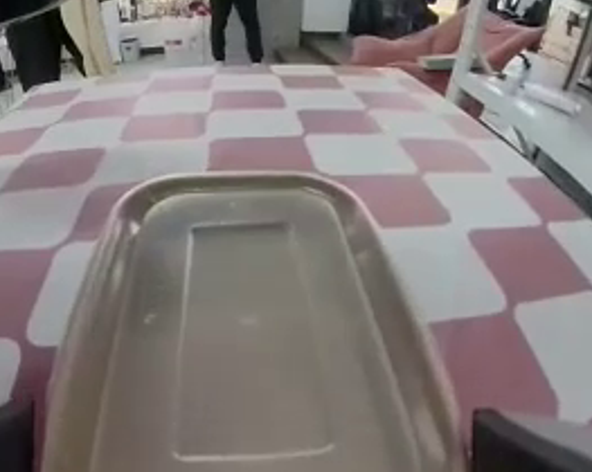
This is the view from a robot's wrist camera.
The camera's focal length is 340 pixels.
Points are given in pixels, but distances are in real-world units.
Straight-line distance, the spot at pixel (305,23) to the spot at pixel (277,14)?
325 millimetres.
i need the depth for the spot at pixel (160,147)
292 millimetres.
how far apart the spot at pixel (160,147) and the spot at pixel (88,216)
108 millimetres.
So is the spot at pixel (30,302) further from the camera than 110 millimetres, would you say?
Yes.
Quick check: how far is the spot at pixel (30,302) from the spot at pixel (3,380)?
49 millimetres.
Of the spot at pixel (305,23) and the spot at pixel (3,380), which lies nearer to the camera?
The spot at pixel (3,380).
